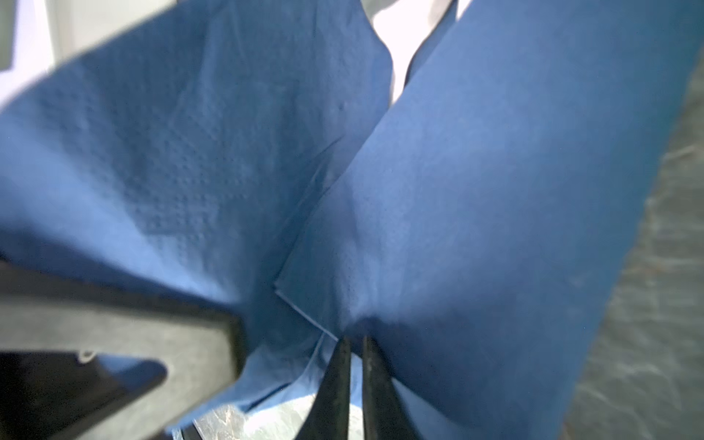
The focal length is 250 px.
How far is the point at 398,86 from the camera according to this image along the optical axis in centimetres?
7.7

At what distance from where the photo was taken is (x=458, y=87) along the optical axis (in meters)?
0.07

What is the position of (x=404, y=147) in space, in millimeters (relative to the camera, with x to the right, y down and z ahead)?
(15, -18, 76)

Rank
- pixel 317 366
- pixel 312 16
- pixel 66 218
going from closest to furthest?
pixel 66 218
pixel 312 16
pixel 317 366

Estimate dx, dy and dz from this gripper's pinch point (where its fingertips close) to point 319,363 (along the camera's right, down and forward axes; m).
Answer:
(-0.013, 0.006, 0.003)

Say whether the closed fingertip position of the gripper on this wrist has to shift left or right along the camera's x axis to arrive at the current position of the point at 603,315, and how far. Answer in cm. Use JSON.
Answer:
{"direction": "right", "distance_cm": 5.7}

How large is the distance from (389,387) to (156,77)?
0.09m

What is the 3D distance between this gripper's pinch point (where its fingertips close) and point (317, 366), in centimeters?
1.6

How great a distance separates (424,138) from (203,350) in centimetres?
7.7

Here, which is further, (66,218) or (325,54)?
(325,54)

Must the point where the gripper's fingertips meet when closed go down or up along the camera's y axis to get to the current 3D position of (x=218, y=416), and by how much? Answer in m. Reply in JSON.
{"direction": "down", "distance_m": 0.139}

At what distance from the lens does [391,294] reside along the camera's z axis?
8.4 centimetres

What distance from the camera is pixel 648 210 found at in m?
0.05

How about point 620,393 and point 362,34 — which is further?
point 362,34

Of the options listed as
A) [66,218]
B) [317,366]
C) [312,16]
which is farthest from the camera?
[317,366]

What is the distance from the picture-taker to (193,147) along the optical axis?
5.3 cm

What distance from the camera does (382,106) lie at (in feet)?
0.26

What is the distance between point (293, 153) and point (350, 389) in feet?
0.22

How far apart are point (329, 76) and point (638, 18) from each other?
0.227 feet

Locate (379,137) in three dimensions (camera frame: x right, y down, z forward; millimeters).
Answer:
(8, -22, 79)

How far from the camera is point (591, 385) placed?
0.06m

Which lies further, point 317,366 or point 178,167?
point 317,366

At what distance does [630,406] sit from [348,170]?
87 mm

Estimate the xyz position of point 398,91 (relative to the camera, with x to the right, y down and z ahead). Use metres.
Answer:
(0.013, -0.035, 0.078)

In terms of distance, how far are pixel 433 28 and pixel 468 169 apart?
0.04 meters

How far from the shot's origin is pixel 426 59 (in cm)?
7.0

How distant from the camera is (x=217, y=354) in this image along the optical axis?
0.06 meters
